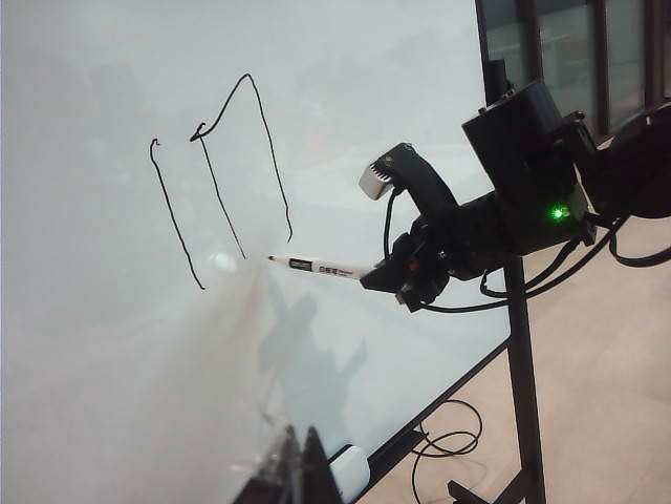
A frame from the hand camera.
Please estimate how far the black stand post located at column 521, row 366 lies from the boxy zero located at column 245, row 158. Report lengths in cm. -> 69.9 cm
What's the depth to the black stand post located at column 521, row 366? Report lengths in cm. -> 92.9 cm
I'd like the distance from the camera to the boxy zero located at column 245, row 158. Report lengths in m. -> 0.497 m
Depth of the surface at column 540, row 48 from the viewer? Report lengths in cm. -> 322.9 cm
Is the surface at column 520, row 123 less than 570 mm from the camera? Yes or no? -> yes
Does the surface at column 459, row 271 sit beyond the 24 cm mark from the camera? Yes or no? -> yes
